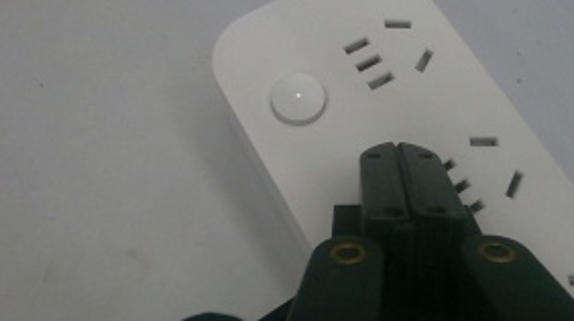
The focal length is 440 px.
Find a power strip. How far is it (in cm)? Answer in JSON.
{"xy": [351, 72], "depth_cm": 12.2}
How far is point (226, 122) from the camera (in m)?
0.148
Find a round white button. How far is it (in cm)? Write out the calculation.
Pixel: (296, 90)
Opposite edges: (271, 99), (324, 99)
Size in pixels = 324 - 271 = 53 px
Physical size ≈ 1.4 cm
Distance = focal length * physical size / size in pixels = 440 * 1.4 / 53 = 11.6 cm
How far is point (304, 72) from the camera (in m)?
0.121
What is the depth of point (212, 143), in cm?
14.5
